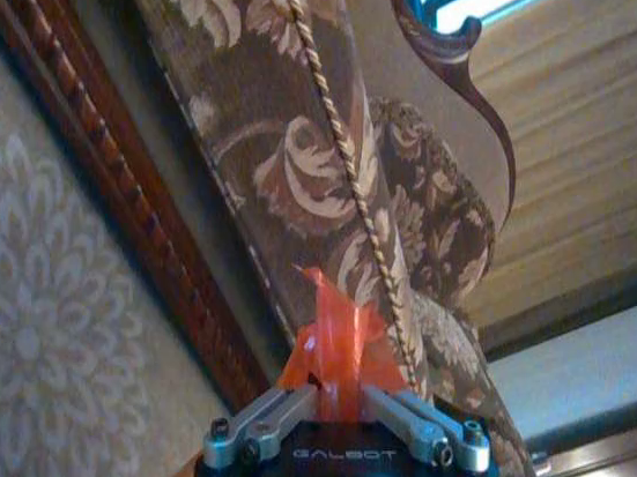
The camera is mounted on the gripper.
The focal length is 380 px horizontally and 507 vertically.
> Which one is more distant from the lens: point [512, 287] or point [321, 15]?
The more distant is point [512, 287].
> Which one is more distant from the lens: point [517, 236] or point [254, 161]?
The more distant is point [517, 236].
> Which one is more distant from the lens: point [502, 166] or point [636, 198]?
The more distant is point [636, 198].
